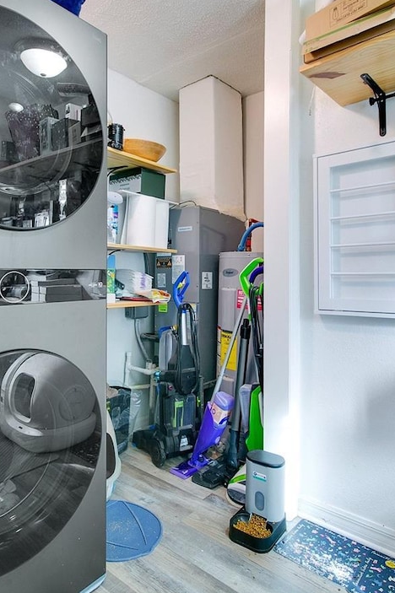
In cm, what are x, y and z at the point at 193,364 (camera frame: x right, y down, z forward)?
(-3, 43, 259)

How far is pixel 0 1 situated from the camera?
1008 millimetres

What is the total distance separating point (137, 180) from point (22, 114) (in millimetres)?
1403

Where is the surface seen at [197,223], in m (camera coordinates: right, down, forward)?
(-0.01, -0.50, 2.63)

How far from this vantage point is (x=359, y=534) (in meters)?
1.79

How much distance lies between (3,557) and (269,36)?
2.29m

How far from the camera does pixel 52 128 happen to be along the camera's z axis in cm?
117

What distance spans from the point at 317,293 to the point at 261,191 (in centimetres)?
137

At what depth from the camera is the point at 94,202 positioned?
1297 millimetres

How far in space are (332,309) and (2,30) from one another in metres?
1.61

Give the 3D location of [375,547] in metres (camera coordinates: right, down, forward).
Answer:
(0.73, 1.02, 1.74)

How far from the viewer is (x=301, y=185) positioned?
1.91 m

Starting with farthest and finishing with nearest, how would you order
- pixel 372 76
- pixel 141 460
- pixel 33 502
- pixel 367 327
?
pixel 141 460 → pixel 367 327 → pixel 372 76 → pixel 33 502

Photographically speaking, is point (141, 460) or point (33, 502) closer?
point (33, 502)

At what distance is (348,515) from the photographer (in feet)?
6.01

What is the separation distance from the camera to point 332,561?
1663 millimetres

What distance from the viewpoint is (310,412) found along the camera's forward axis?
1.94m

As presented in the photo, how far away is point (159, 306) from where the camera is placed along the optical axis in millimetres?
2801

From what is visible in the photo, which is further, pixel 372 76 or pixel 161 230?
pixel 161 230

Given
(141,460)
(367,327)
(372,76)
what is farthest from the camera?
(141,460)

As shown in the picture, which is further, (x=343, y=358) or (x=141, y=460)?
(x=141, y=460)

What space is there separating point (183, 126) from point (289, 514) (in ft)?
8.23

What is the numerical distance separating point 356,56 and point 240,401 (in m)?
1.75
